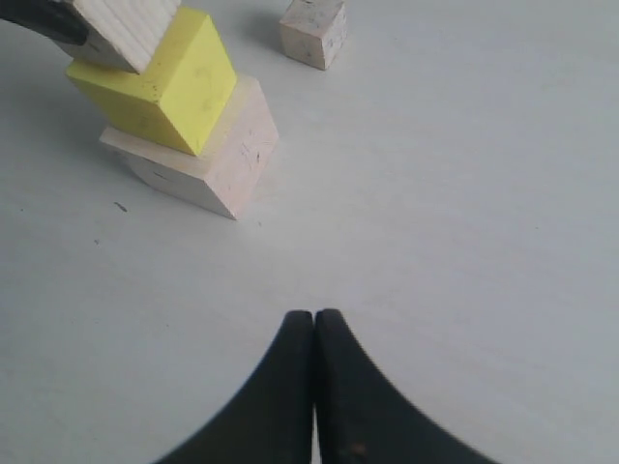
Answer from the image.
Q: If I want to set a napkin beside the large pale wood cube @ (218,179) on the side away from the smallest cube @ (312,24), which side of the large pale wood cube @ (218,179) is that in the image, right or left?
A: left
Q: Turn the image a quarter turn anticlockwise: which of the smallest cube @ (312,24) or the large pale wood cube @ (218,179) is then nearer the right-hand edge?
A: the large pale wood cube
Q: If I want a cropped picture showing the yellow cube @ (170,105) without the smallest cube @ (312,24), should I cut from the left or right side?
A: right
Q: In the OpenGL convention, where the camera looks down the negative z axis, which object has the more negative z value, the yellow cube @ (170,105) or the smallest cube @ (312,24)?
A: the smallest cube
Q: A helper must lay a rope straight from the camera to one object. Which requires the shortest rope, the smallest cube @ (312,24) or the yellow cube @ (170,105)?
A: the yellow cube
